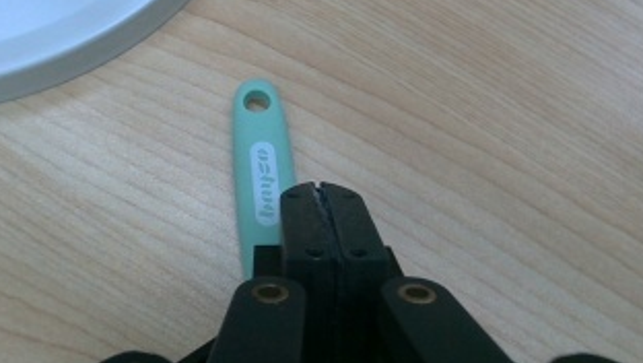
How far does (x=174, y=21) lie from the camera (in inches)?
5.77

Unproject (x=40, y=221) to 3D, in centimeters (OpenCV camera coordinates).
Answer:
(-8.0, 1.1, 12.0)

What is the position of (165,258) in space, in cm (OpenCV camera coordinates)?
(-4.4, 2.2, 12.2)

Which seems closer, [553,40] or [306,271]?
[306,271]

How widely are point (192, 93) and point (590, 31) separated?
0.459 feet

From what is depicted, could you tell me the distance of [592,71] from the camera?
0.532 ft

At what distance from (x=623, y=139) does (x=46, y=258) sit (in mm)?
181

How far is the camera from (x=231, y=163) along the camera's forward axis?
0.438 feet

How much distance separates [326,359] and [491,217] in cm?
8.2

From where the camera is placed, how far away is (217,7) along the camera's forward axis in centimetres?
15.1

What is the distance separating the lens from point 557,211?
0.14 metres

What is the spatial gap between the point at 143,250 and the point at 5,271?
38 mm

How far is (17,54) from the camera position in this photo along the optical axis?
0.407ft

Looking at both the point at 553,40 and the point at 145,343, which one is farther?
the point at 553,40

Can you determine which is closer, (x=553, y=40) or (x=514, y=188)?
(x=514, y=188)

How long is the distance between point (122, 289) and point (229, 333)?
0.07 meters

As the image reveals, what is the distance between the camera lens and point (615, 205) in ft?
0.48

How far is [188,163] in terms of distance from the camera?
13.2 centimetres

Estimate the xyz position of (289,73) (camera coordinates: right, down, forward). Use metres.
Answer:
(-0.011, -0.035, 0.146)

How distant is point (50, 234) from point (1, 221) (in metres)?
0.01

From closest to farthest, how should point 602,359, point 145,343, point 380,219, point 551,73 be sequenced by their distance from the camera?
point 602,359, point 145,343, point 380,219, point 551,73

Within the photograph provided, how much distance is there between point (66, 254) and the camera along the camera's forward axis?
0.12 m

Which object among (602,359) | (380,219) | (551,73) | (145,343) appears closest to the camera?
(602,359)
